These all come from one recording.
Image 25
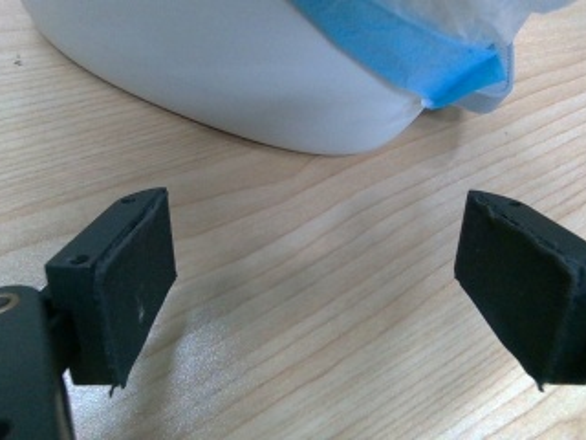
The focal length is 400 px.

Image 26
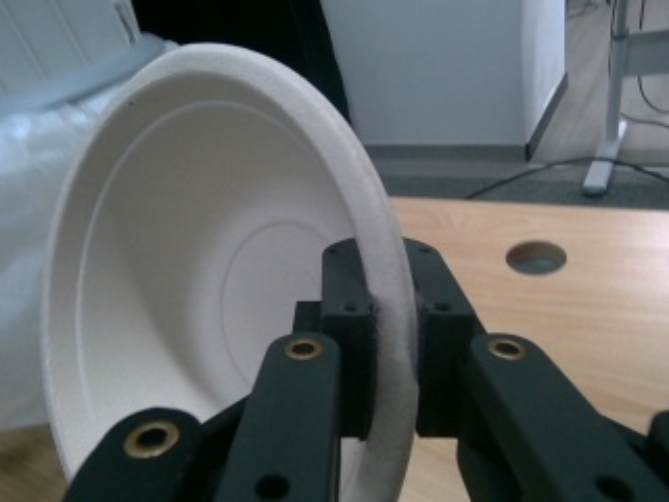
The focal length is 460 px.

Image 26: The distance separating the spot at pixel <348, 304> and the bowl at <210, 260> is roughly 12.6 centimeters.
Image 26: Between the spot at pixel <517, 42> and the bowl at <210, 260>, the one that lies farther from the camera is the spot at pixel <517, 42>.
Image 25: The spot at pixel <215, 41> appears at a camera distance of 12.0 centimeters.
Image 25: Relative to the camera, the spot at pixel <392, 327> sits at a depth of 13.5 centimeters.
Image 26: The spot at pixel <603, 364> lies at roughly 29.6 centimeters from the camera.
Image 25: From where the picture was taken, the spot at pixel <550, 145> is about 20.6 centimeters away.
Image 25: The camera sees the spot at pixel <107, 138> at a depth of 14.5 centimeters.
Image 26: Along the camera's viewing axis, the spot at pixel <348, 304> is 8.0 centimeters out.
